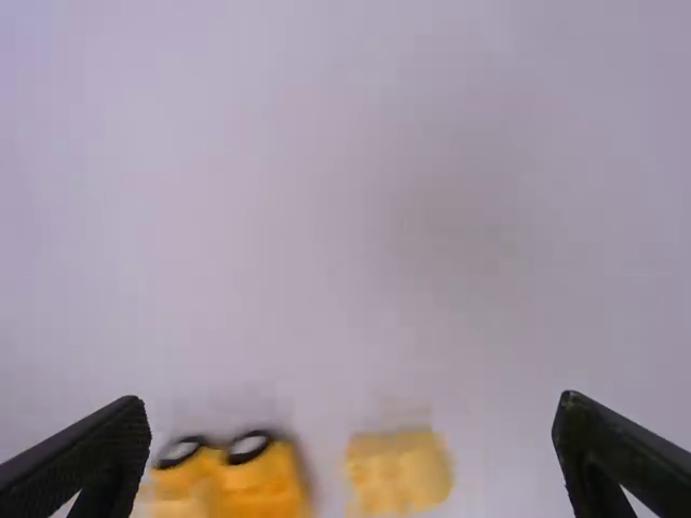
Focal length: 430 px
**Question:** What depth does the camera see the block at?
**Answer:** 204 millimetres.

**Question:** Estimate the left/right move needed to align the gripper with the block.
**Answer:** 25 millimetres to the right.

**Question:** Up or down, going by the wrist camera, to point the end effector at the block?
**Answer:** Down.

